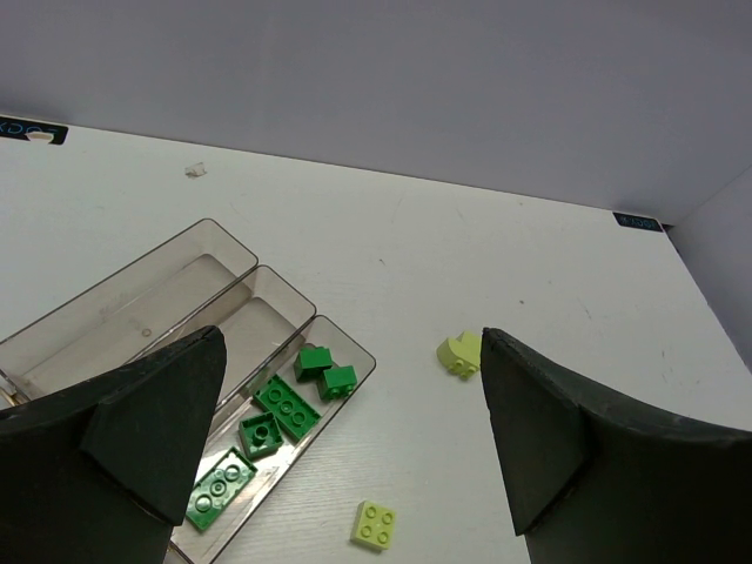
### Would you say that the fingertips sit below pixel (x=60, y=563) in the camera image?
no

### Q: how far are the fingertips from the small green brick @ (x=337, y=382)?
31.5 cm

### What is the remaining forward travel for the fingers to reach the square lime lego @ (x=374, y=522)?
1.4 cm

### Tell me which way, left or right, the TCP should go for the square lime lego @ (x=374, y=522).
right

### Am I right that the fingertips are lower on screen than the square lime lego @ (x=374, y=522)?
no

